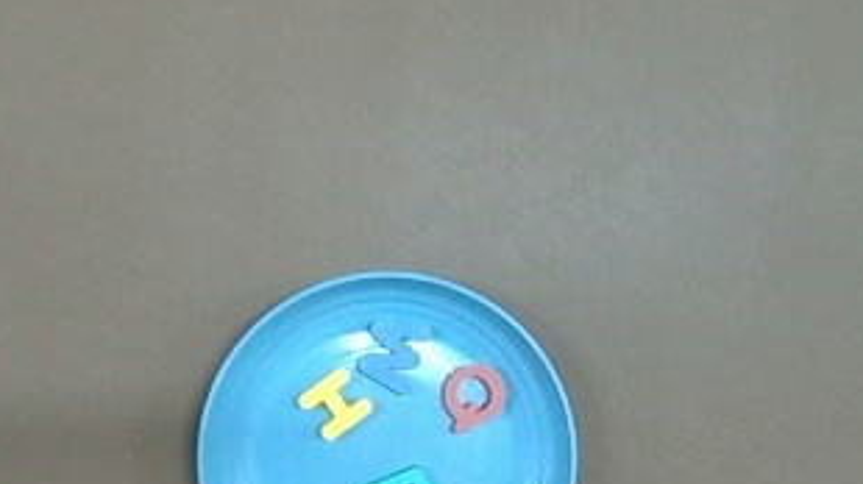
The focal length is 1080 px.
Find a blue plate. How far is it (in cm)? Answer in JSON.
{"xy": [388, 432], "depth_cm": 58.1}
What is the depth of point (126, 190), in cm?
58.0
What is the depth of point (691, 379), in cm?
58.1
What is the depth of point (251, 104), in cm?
57.7
